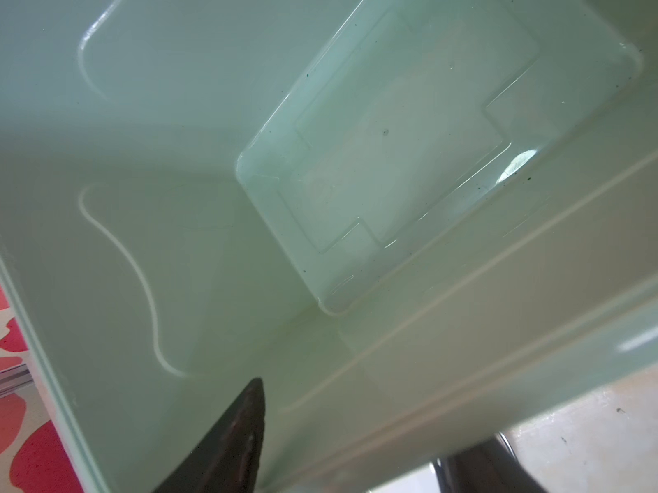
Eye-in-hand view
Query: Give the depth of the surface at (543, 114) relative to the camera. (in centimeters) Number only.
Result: 19.6
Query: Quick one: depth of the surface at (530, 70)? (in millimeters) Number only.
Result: 200
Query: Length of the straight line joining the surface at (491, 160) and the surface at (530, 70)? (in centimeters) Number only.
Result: 6.6
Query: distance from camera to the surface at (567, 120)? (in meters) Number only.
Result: 0.188
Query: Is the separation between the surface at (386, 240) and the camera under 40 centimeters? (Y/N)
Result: Y
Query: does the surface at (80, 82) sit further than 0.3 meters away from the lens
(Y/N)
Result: N
